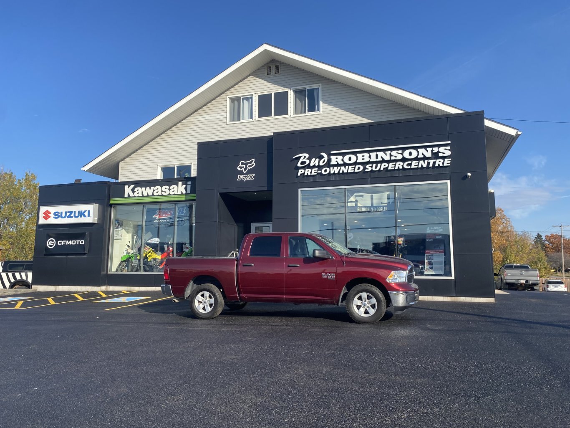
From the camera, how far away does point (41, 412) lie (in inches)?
156

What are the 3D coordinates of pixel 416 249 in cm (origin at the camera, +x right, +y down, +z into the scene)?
(419, 114, 1322)

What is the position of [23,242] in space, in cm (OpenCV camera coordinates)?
(-2652, 288, 4212)

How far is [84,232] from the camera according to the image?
714 inches

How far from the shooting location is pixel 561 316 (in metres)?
9.26

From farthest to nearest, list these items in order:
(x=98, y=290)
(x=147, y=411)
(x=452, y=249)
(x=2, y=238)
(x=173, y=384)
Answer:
(x=2, y=238)
(x=98, y=290)
(x=452, y=249)
(x=173, y=384)
(x=147, y=411)

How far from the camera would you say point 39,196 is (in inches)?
759

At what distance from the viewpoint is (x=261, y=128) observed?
18484mm

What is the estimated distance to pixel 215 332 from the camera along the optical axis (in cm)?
768

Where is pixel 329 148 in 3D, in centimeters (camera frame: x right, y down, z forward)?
(153, -228, 1441)

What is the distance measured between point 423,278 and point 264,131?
948cm

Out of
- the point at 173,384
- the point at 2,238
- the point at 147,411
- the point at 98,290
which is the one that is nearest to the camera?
the point at 147,411

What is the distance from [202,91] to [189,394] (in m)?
16.2

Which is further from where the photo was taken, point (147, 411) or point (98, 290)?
point (98, 290)

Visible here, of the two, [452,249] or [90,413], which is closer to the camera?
[90,413]

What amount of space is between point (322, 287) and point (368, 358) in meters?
2.90

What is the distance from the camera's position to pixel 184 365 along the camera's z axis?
17.8ft

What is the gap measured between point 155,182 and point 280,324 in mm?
11540

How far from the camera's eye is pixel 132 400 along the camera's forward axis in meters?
4.20

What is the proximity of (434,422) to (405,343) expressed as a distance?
2.96 meters

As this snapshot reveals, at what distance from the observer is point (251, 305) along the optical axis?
452 inches

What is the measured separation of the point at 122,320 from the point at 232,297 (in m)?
2.58

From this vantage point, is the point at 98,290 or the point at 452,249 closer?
the point at 452,249
